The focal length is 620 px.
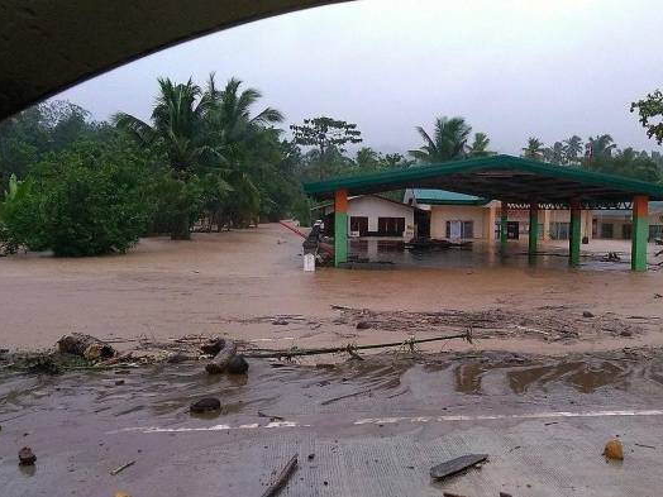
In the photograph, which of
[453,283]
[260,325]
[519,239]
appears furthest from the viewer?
[519,239]

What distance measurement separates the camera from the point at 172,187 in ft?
110

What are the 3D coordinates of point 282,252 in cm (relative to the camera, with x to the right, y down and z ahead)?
(-236, 18, 3014)

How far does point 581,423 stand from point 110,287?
1286cm

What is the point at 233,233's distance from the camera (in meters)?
49.0

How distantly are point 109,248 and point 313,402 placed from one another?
2313 centimetres

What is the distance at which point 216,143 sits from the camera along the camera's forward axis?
36.6 metres

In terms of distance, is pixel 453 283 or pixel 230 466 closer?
pixel 230 466

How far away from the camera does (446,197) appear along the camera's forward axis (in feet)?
142

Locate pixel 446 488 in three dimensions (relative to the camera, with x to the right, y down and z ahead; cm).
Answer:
(77, 161, 416)

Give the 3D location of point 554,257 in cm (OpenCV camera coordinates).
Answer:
(1063, 42, 2951)

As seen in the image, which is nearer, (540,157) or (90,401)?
(90,401)

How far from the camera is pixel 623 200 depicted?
25863 mm

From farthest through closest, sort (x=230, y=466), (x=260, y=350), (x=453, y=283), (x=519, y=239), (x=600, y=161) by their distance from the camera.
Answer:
1. (x=600, y=161)
2. (x=519, y=239)
3. (x=453, y=283)
4. (x=260, y=350)
5. (x=230, y=466)

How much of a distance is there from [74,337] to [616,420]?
6.33m

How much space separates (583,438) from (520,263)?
68.4ft

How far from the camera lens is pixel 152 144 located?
34.7m

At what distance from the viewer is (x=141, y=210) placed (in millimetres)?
28570

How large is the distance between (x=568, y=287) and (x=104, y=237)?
61.3 ft

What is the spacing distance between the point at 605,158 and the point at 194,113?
45309 millimetres

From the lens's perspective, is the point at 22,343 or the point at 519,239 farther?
the point at 519,239

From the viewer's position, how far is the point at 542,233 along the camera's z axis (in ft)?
162

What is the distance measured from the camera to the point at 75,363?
7.46 metres
